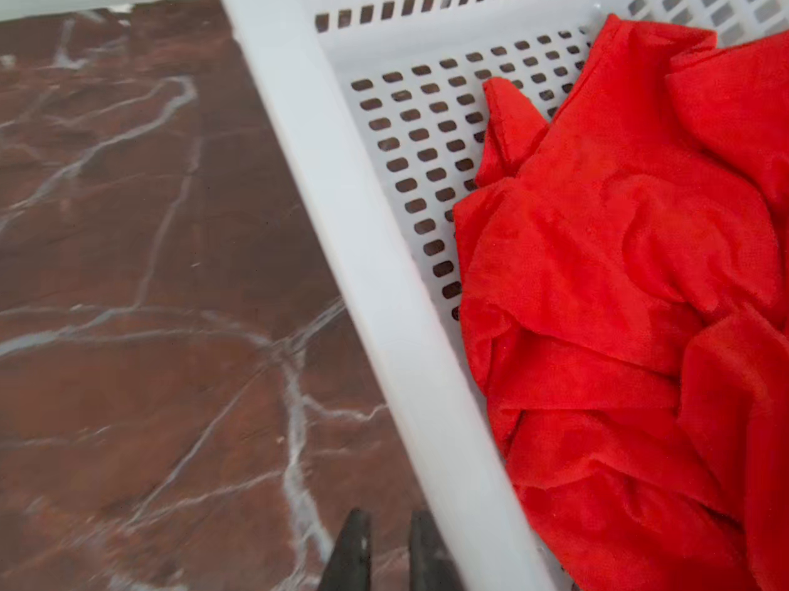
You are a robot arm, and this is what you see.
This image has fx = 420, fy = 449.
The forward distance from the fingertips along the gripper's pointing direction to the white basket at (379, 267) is 0.5 in.
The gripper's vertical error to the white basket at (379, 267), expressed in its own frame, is 2.1 in up.
